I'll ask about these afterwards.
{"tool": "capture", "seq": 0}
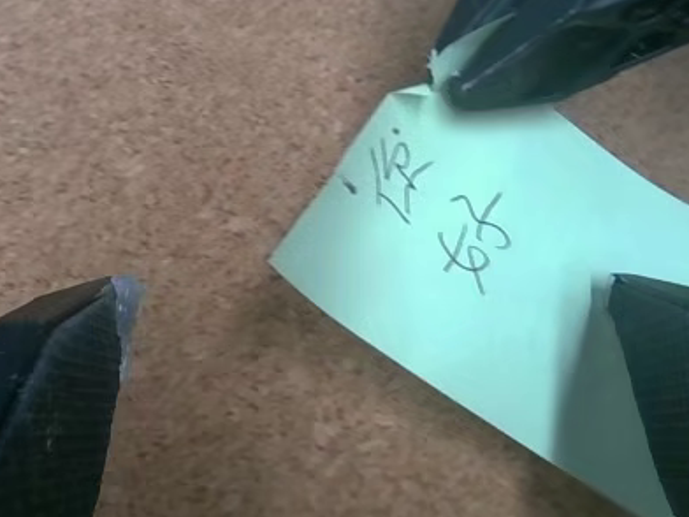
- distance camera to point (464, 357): 107mm
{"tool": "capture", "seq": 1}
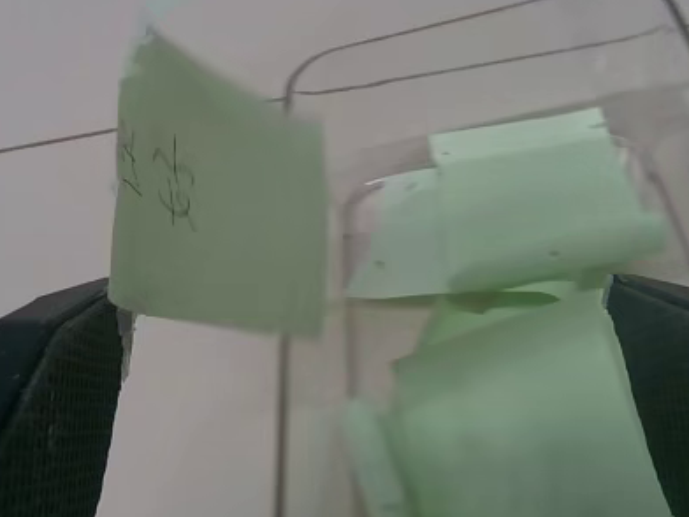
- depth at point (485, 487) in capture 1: 164mm
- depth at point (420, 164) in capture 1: 236mm
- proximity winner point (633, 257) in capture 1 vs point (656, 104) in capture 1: Point (633, 257) in capture 1
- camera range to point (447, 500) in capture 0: 100mm
